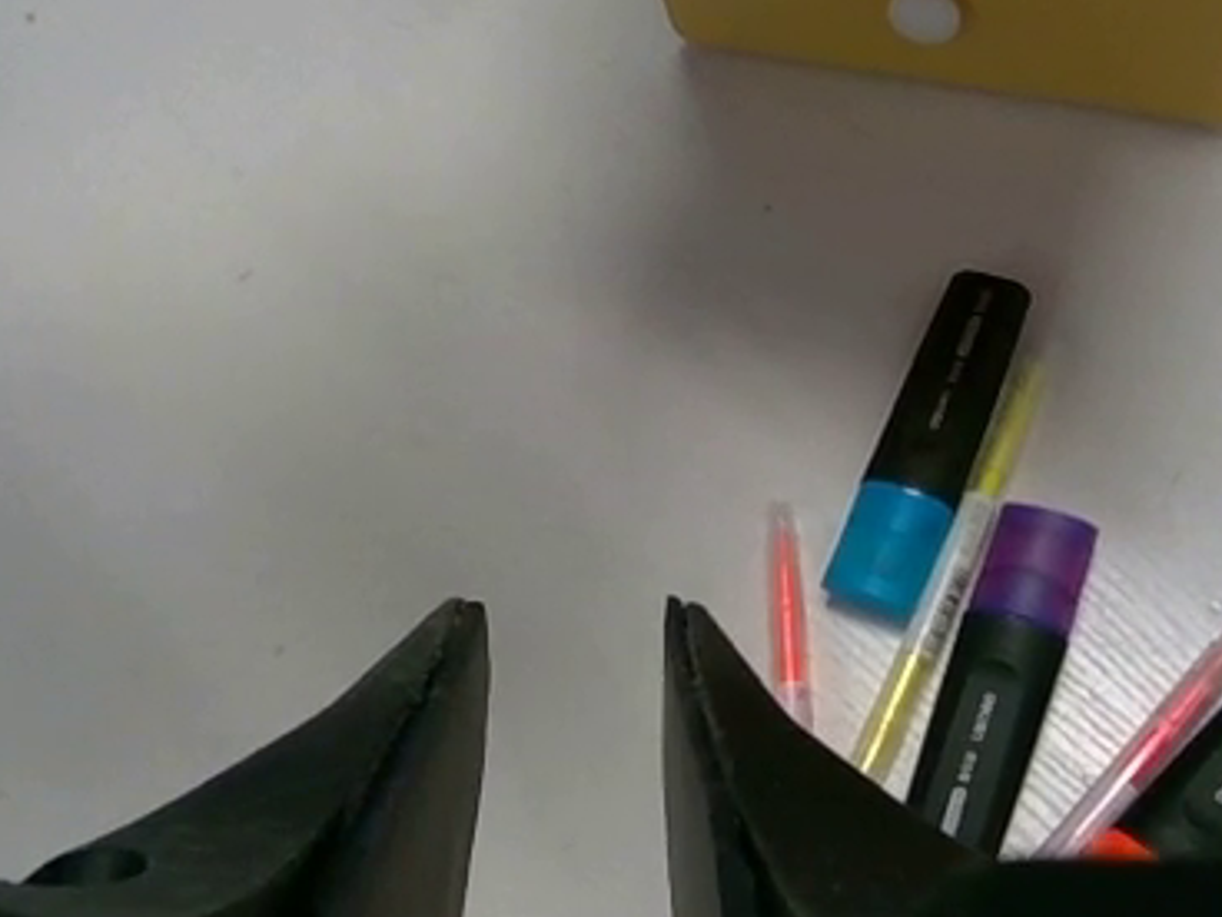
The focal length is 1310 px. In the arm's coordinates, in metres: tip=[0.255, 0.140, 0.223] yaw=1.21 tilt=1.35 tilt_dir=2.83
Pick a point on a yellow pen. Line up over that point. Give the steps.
Yellow pen: pixel (948, 586)
Going straight down, the gripper lands at: (809, 906)
Error right in the picture ~ 0.044 m
Error up in the picture ~ 0.080 m
Picture right, in the arm's axes = (cos(yaw), sin(yaw)) = (cos(1.21), sin(1.21)) = (0.353, 0.936)
Picture up, in the arm's axes = (-sin(yaw), cos(yaw)) = (-0.936, 0.353)
Move = error right * picture right + error up * picture up = 0.044 * (0.353, 0.936) + 0.080 * (-0.936, 0.353) = (-0.059, 0.069) m
New position = tip + move = (0.255, 0.140) + (-0.059, 0.069) = (0.196, 0.209) m
Length of the move = sqrt((-0.059)**2 + 0.069**2) = 0.091 m
Already lined up (within 0.02 m)? 0.091 >= 0.02, so no
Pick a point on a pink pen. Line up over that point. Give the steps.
Pink pen: pixel (1213, 669)
Going straight down, the gripper lands at: (809, 906)
Error right in the picture ~ 0.107 m
Error up in the picture ~ 0.052 m
Picture right, in the arm's axes = (cos(yaw), sin(yaw)) = (cos(1.21), sin(1.21)) = (0.353, 0.936)
Picture up, in the arm's axes = (-sin(yaw), cos(yaw)) = (-0.936, 0.353)
Move = error right * picture right + error up * picture up = 0.107 * (0.353, 0.936) + 0.052 * (-0.936, 0.353) = (-0.011, 0.119) m
New position = tip + move = (0.255, 0.140) + (-0.011, 0.119) = (0.244, 0.259) m
Length of the move = sqrt((-0.011)**2 + 0.119**2) = 0.120 m
Already lined up (within 0.02 m)? 0.120 >= 0.02, so no
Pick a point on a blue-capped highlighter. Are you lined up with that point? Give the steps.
Blue-capped highlighter: pixel (918, 470)
Going straight down, the gripper lands at: (809, 906)
Error right in the picture ~ 0.039 m
Error up in the picture ~ 0.111 m
Picture right, in the arm's axes = (cos(yaw), sin(yaw)) = (cos(1.21), sin(1.21)) = (0.353, 0.936)
Picture up, in the arm's axes = (-sin(yaw), cos(yaw)) = (-0.936, 0.353)
Move = error right * picture right + error up * picture up = 0.039 * (0.353, 0.936) + 0.111 * (-0.936, 0.353) = (-0.090, 0.076) m
New position = tip + move = (0.255, 0.140) + (-0.090, 0.076) = (0.165, 0.216) m
Length of the move = sqrt((-0.090)**2 + 0.076**2) = 0.118 m
Lined up (within 0.02 m)? 0.118 >= 0.02, so no
